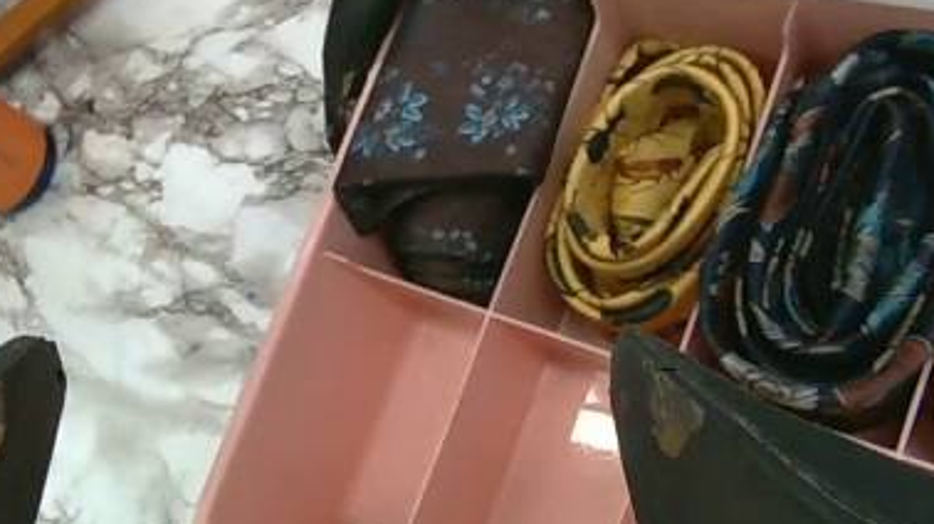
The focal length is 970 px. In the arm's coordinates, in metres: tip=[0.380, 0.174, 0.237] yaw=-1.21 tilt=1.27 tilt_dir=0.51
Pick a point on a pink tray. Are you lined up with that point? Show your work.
Pink tray: at (416, 512)
Spot straight below the gripper: (637, 485)
Error right in the picture ≈ -0.054 m
Error up in the picture ≈ -0.011 m
Picture right, in the arm's axes = (cos(yaw), sin(yaw)) = (cos(-1.21), sin(-1.21)) = (0.353, -0.936)
Picture up, in the arm's axes = (-sin(yaw), cos(yaw)) = (0.936, 0.353)
Move = error right × picture right + error up × picture up = -0.054 × (0.353, -0.936) + (-0.011) × (0.936, 0.353) = (-0.029, 0.047) m
Goal = tip + move = (0.380, 0.174) + (-0.029, 0.047) = (0.351, 0.221) m
Distance to move = √((-0.029)² + 0.047²) = 0.055 m
Lined up (within 0.02 m)? 0.055 ≥ 0.02, so no
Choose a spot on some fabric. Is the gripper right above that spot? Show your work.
Fabric: at (866, 203)
Spot straight below the gripper: (637, 485)
Error right in the picture ≈ 0.085 m
Error up in the picture ≈ 0.065 m
Picture right, in the arm's axes = (cos(yaw), sin(yaw)) = (cos(-1.21), sin(-1.21)) = (0.353, -0.936)
Picture up, in the arm's axes = (-sin(yaw), cos(yaw)) = (0.936, 0.353)
Move = error right × picture right + error up × picture up = 0.085 × (0.353, -0.936) + 0.065 × (0.936, 0.353) = (0.091, -0.057) m
Goal = tip + move = (0.380, 0.174) + (0.091, -0.057) = (0.471, 0.117) m
Distance to move = √(0.091² + (-0.057)²) = 0.107 m
Lined up (within 0.02 m)? 0.107 ≥ 0.02, so no
